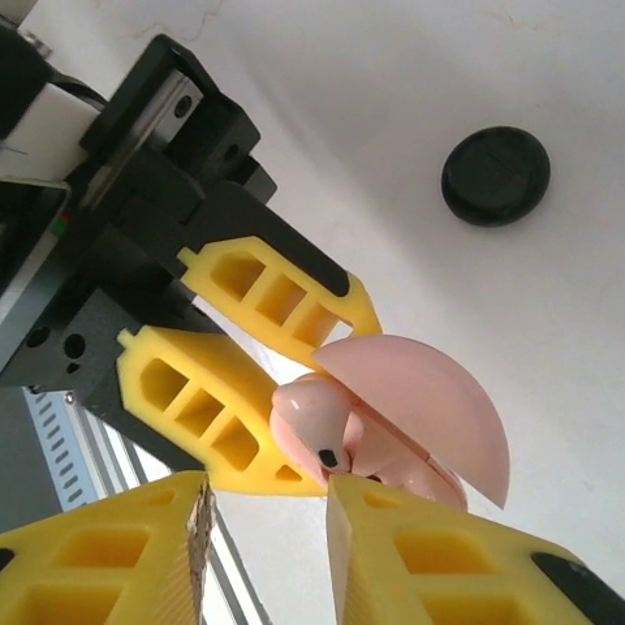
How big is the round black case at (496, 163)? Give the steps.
True span ~ 4.8 cm
Edges: (496, 126), (496, 225)
Span in pixels = 225 - 126 = 99 px
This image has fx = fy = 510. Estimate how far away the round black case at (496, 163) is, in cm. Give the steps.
Distance = focal length * true span / span in pixels = 510 * 4.8 / 99 = 24.7 cm
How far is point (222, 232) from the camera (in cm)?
11.6
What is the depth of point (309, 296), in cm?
11.8
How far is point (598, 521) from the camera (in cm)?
22.2
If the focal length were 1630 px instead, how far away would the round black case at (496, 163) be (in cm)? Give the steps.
Distance = focal length * true span / span in pixels = 1630 * 4.8 / 99 = 79.0 cm
